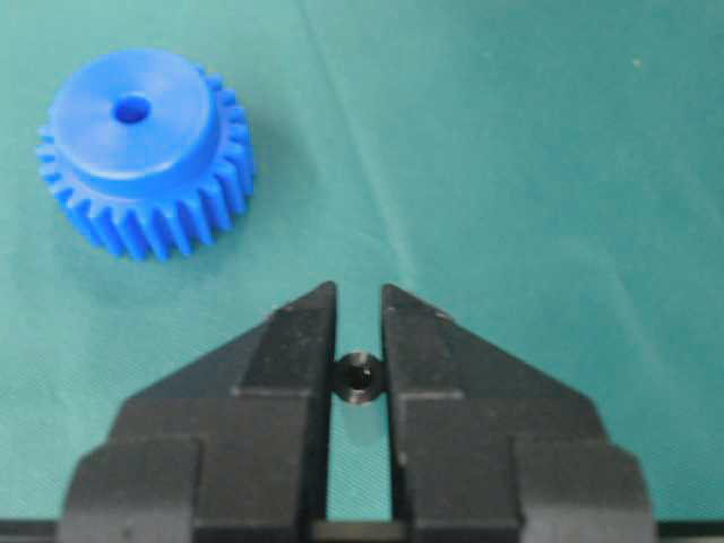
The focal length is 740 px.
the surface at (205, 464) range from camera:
8.0 centimeters
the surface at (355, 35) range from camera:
34.7 centimeters
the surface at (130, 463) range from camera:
8.0 centimeters
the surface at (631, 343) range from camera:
28.0 centimeters
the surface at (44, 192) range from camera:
30.6 centimeters
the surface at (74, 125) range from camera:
26.8 centimeters
